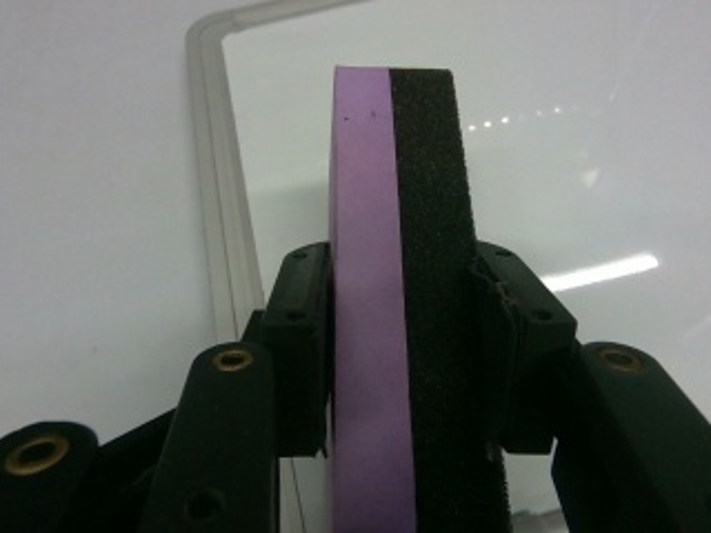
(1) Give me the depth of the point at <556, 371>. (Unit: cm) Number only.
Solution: 7.5
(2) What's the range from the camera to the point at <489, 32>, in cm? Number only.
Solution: 22.1
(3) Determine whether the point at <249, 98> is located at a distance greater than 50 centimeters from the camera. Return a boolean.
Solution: false
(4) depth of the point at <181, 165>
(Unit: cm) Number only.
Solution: 20.9
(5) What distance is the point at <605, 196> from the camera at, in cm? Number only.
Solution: 17.4
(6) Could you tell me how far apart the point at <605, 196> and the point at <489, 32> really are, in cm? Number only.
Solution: 9.9
